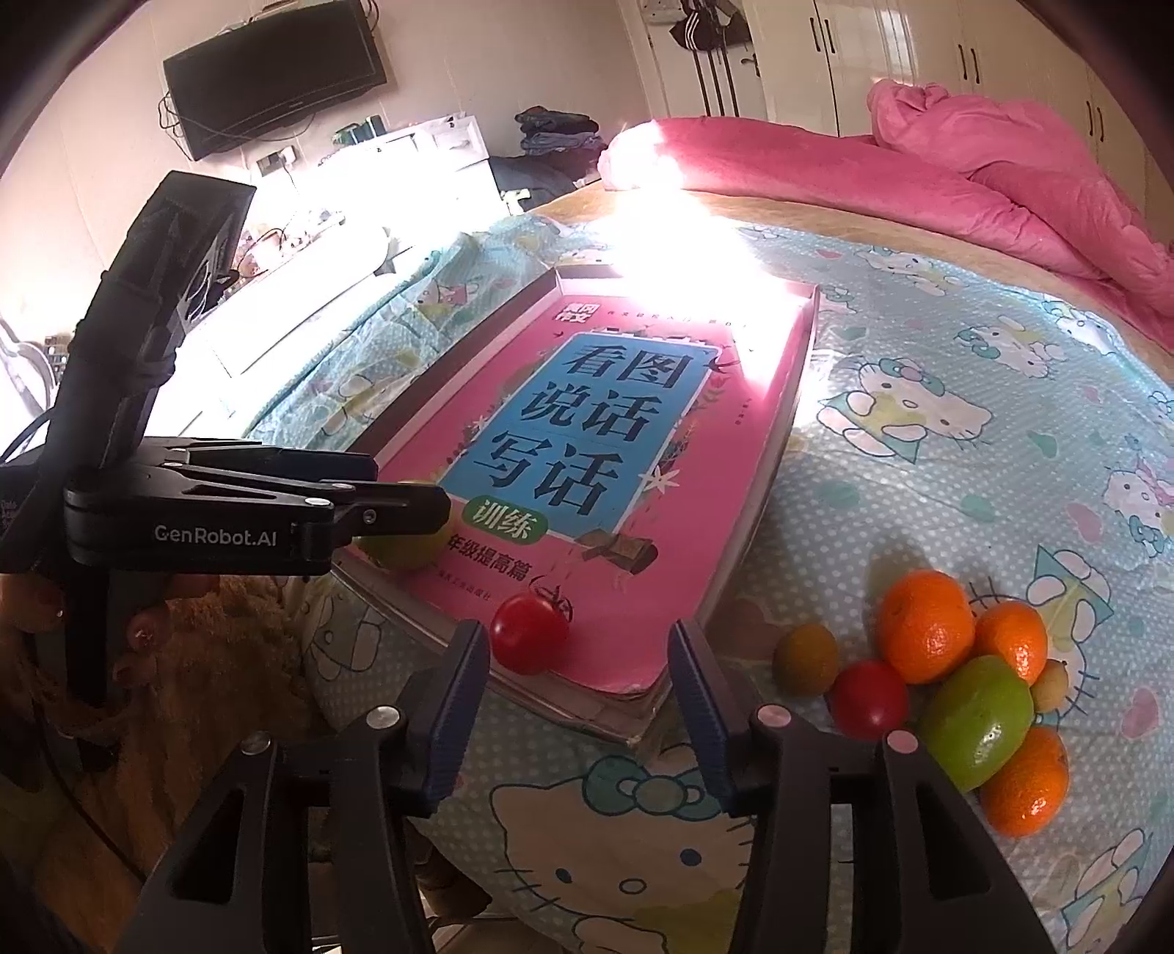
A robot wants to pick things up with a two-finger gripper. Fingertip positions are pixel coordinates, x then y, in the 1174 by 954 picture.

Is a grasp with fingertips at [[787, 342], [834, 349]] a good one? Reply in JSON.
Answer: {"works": true}

